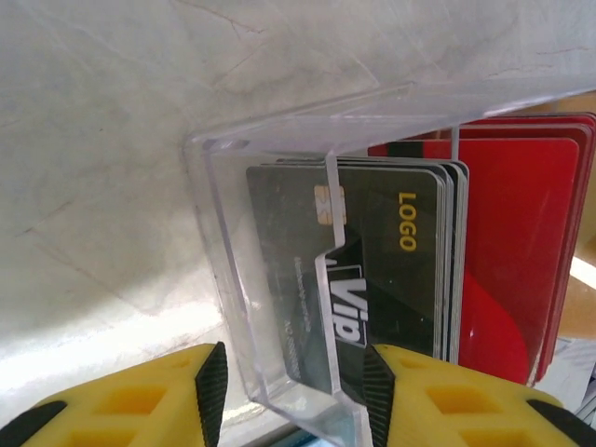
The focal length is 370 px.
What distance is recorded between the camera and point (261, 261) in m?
0.13

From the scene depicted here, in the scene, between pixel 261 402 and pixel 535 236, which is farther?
pixel 261 402

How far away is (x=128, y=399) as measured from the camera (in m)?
0.07

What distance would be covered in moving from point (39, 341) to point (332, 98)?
0.12 metres

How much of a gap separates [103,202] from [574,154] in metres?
0.12

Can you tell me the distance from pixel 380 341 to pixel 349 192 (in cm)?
4.5

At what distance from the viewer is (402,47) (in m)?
0.14

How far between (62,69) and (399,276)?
96 mm

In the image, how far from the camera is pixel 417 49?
0.14 metres

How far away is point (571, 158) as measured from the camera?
0.303 ft

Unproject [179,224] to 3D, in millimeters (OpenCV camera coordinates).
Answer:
(-34, 0, 110)

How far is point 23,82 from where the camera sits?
3.18 inches

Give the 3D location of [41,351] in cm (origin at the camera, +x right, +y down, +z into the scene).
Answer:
(-6.8, 3.5, 9.8)

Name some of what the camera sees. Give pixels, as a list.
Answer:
- clear plastic rack (222, 234)

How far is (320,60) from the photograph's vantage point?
120 mm

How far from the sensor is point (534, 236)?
0.10 meters

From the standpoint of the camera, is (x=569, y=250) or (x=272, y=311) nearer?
(x=569, y=250)

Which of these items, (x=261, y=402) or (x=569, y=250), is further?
(x=261, y=402)
